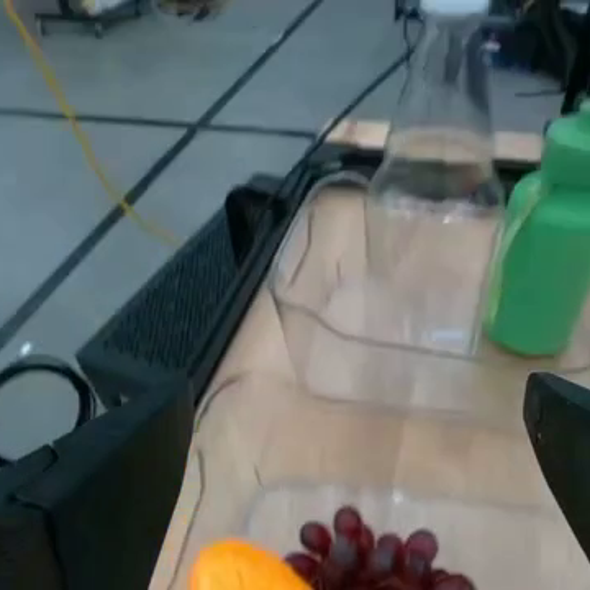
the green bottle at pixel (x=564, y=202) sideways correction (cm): 15 to the right
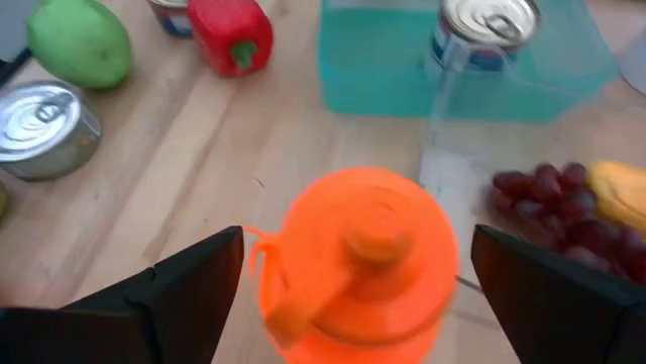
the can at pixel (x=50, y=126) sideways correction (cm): 24 to the left
